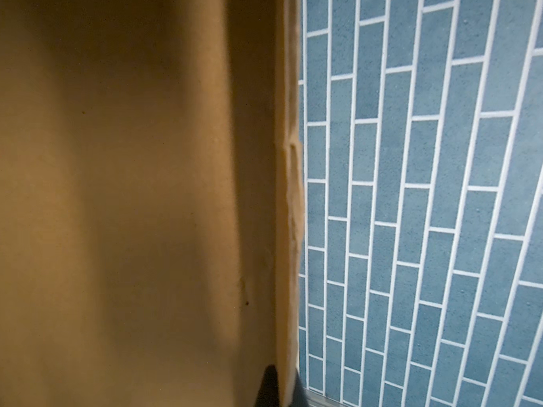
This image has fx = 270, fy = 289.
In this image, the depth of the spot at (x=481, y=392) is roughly 17 inches.
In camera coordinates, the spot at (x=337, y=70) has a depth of 17 inches.
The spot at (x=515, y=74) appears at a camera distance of 13 inches.
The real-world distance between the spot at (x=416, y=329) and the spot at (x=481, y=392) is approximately 6 inches.
